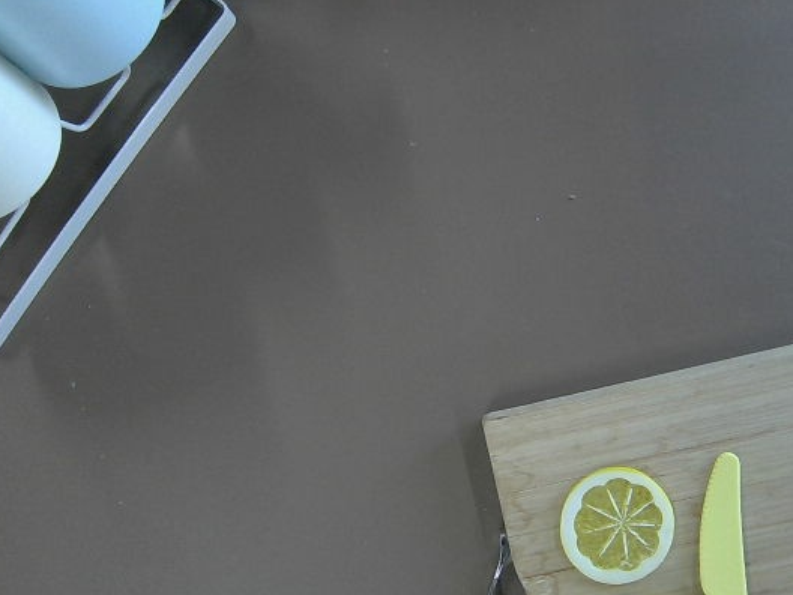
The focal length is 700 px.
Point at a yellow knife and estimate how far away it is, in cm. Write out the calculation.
Position in the image: (721, 525)
Endpoints: (700, 563), (744, 560)
Span in pixels = sqrt((744 - 700)^2 + (563 - 560)^2) = 44 px
Physical span ≈ 2.2 cm
Depth = focal length * physical span / span in pixels = 700 * 2.2 / 44 = 35.0 cm
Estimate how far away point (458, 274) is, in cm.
37.7
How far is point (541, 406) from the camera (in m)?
0.36
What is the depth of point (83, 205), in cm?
37.3
